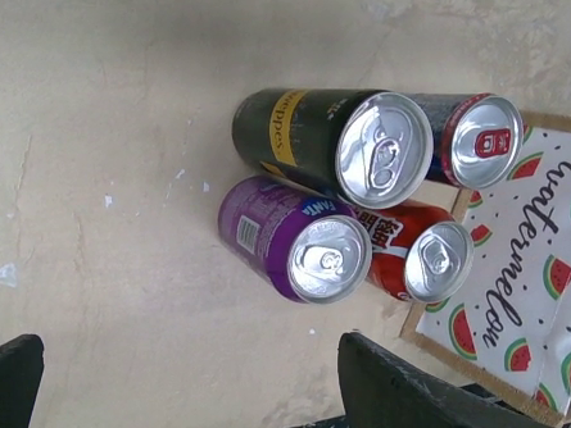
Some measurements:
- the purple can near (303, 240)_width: 0.060m
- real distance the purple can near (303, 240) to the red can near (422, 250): 0.083m
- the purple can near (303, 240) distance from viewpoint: 0.277m
